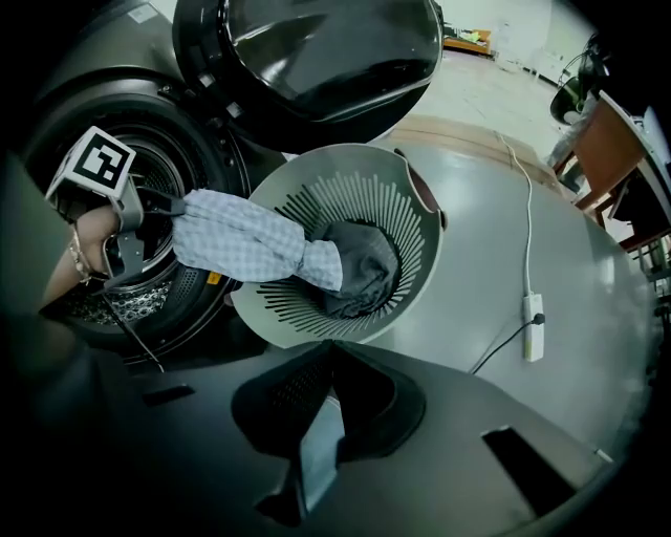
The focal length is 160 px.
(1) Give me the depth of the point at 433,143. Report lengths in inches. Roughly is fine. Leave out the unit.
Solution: 24
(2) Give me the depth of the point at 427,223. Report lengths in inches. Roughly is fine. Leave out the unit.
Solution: 8
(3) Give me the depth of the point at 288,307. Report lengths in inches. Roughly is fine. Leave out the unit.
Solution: 13
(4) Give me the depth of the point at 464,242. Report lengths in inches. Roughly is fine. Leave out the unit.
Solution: 15
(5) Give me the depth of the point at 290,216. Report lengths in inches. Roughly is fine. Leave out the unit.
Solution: 15
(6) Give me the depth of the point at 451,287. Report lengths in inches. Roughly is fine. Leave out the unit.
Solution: 14
